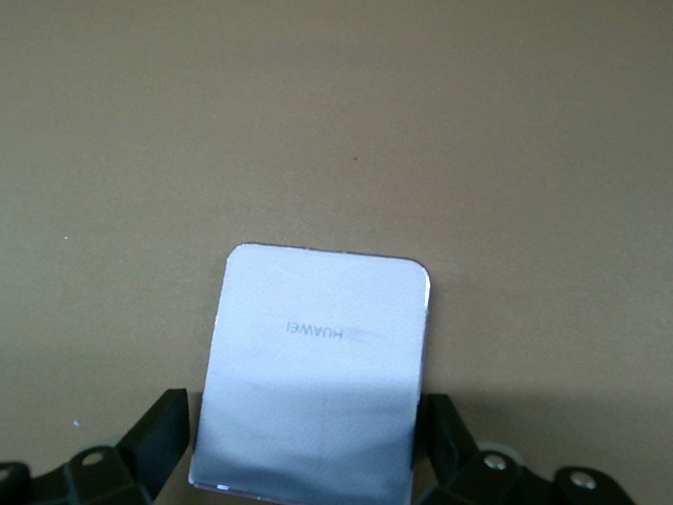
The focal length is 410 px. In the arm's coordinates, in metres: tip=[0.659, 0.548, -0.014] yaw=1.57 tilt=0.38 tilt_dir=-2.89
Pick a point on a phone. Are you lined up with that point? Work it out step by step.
Phone: at (315, 358)
Going straight down, the gripper lands at: (312, 402)
Offset right in the picture ≈ 0.006 m
Offset up in the picture ≈ 0.017 m
Picture right, in the arm's axes = (cos(yaw), sin(yaw)) = (cos(1.57), sin(1.57)) = (0.001, 1.000)
Picture up, in the arm's axes = (-sin(yaw), cos(yaw)) = (-1.000, 0.001)
Move = offset right × picture right + offset up × picture up = 0.006 × (0.001, 1.000) + 0.017 × (-1.000, 0.001) = (-0.017, 0.006) m
New position = tip + move = (0.659, 0.548) + (-0.017, 0.006) = (0.642, 0.554) m
Distance to move = √((-0.017)² + 0.006²) = 0.018 m
Lined up (within 0.02 m)? 0.018 < 0.02, so yes
